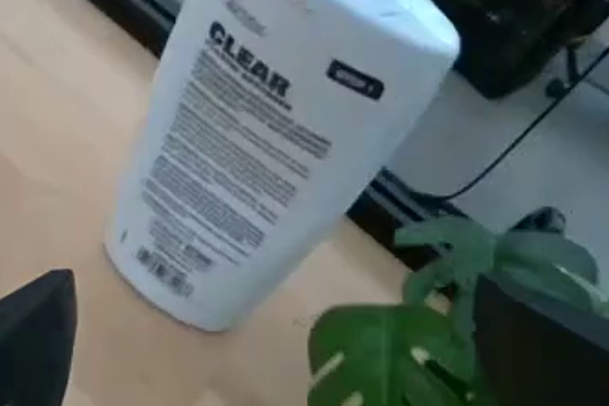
**Question:** how far forward along the tool axis is the plant at pixel (395, 383) relative to the finger tips
Measure in centimetres. Tell me briefly.
**Answer:** About 3.9 cm, forward only.

**Question:** to point at the plant at pixel (395, 383) how must the gripper move in left right and up down
Measure in centimetres. Answer in a sentence.
**Answer:** Jog 3.8 cm right and 5.1 cm down.

